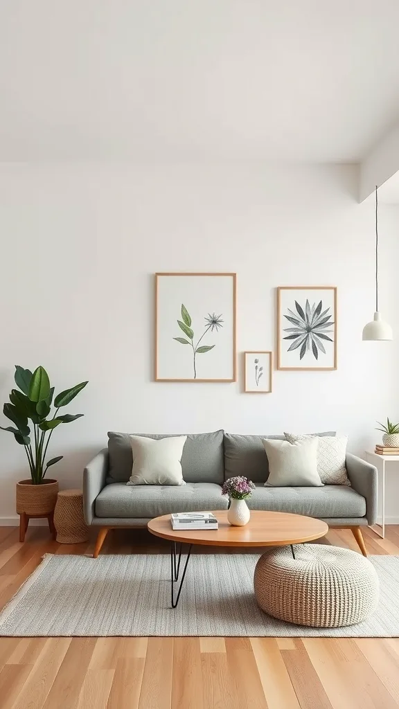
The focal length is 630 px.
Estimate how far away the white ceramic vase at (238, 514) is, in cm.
368.9
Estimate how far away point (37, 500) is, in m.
4.88
